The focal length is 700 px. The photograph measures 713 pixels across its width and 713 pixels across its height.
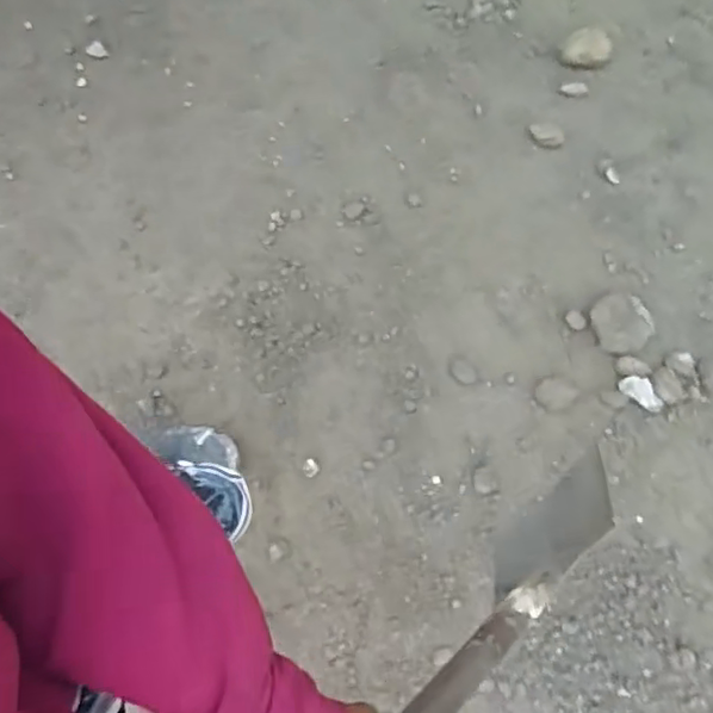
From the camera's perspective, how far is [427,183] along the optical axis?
61.89 inches

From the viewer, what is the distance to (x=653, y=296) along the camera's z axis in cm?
143.6

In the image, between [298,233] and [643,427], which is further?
[298,233]

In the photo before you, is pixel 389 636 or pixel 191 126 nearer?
pixel 389 636

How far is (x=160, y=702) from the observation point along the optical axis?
40.6cm

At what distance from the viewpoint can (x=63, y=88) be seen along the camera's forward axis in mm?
1765

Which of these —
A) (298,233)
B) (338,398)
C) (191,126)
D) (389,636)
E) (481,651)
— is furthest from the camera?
(191,126)

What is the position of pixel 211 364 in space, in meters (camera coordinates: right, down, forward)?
(-0.298, 0.016, 1.449)

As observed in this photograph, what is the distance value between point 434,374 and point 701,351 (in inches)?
20.58

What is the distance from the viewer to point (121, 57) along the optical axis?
179.3cm

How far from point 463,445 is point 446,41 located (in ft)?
3.55

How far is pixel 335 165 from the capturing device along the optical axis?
160.2 centimetres

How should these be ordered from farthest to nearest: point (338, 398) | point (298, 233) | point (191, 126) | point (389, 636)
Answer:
point (191, 126), point (298, 233), point (338, 398), point (389, 636)

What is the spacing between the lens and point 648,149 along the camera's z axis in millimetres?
1668

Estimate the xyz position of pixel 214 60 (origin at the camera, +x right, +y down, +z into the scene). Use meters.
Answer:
(-0.353, -0.735, 1.748)

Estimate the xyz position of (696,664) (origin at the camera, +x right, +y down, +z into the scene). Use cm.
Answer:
(57.4, 52.0, 118.8)

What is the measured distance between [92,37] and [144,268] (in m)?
0.70

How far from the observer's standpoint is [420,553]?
4.211ft

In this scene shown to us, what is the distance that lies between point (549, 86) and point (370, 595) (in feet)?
4.16

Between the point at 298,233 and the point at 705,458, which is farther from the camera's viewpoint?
the point at 298,233

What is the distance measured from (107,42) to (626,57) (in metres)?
1.32

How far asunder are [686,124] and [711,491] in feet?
2.95

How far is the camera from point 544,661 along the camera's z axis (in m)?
1.21
